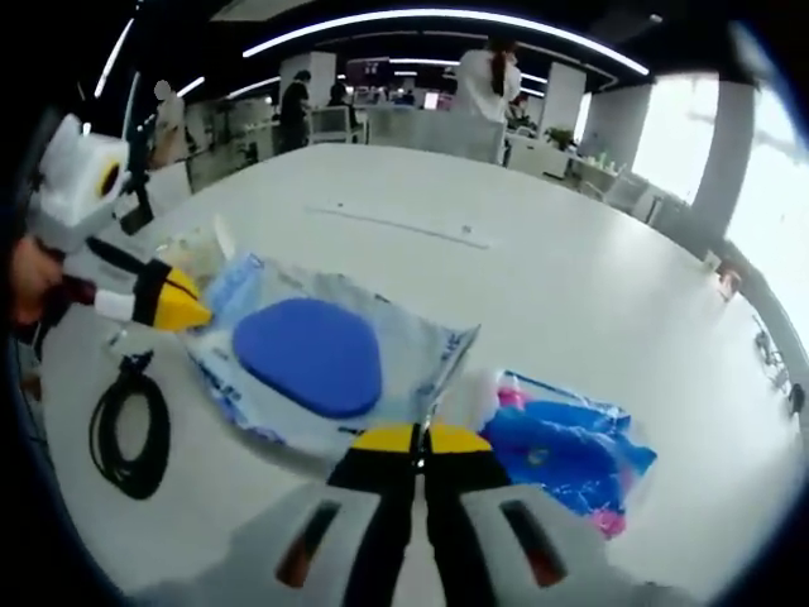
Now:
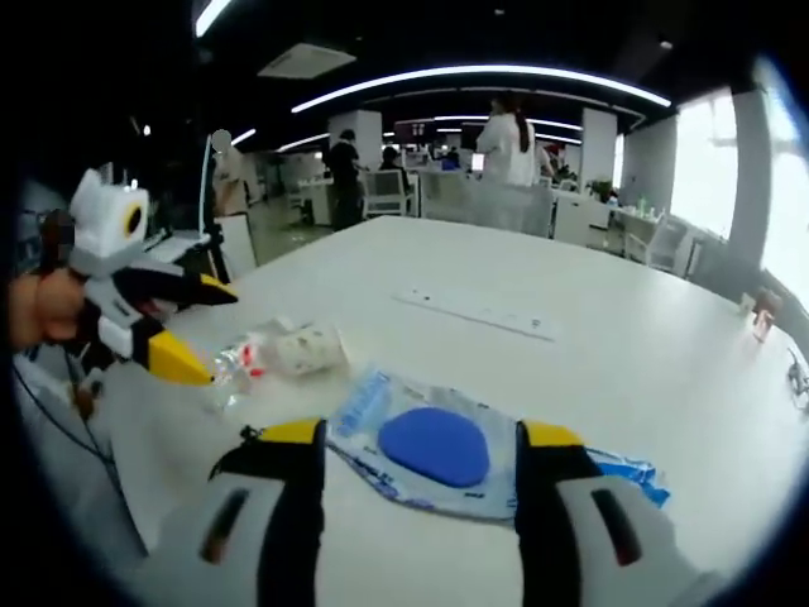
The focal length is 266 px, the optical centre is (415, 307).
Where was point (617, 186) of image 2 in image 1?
[578, 138]
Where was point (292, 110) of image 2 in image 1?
[243, 54]
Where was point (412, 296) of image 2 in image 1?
[325, 201]
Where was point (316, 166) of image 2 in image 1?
[265, 110]
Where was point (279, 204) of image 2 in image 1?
[225, 151]
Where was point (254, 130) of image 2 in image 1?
[203, 78]
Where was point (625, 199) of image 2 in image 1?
[584, 150]
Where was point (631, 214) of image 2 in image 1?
[590, 164]
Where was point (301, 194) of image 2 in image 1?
[246, 137]
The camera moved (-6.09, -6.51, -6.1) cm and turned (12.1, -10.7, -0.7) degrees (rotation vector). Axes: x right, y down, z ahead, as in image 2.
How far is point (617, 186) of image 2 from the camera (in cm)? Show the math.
Match in image 1: (578, 138)
Lens distortion: too large to triangulate
Depth by eye ~ 393.0 cm
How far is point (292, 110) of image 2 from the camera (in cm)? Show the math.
Match in image 1: (243, 54)
Lens distortion: too large to triangulate
Depth by eye ~ 395.5 cm
